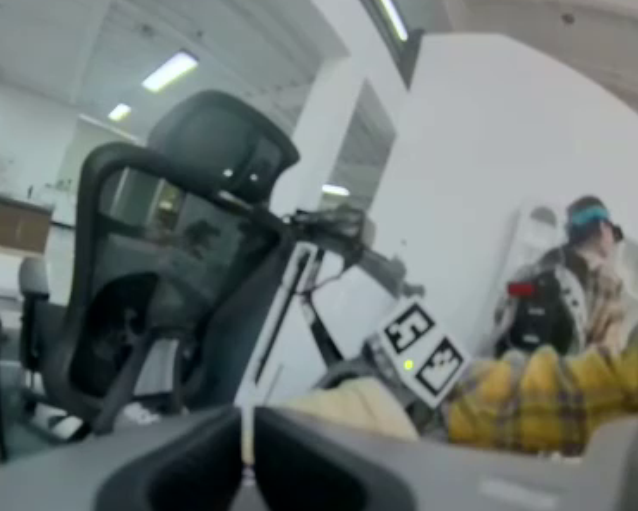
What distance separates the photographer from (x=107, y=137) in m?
3.71

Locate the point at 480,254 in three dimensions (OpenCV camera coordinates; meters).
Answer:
(1.135, -0.021, 1.796)

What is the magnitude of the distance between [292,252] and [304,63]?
2118 mm

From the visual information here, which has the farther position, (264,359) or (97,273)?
(264,359)

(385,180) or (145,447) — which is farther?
(385,180)

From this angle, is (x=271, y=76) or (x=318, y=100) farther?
(x=271, y=76)

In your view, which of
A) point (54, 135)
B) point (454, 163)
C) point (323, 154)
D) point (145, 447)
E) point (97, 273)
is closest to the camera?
point (145, 447)

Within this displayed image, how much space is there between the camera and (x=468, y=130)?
2.07m

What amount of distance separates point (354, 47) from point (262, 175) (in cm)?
177.3

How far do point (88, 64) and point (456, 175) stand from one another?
4371 millimetres

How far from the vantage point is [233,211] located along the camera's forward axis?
1.608 feet

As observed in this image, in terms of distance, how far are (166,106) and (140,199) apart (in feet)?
13.92

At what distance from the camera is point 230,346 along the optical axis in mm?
931

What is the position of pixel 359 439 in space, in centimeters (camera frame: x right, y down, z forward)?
(1.6, 5.9, 7.5)

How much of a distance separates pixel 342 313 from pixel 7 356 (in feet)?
4.86

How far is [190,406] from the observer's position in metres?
0.92

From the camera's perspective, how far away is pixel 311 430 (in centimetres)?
7.9

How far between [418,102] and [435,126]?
1.196 ft

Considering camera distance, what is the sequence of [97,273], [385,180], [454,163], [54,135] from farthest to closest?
[54,135], [385,180], [454,163], [97,273]

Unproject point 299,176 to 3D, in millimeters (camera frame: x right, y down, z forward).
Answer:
(-109, -481, 1580)

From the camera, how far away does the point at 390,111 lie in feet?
7.32

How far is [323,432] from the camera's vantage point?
79 millimetres

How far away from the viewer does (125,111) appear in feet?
10.76
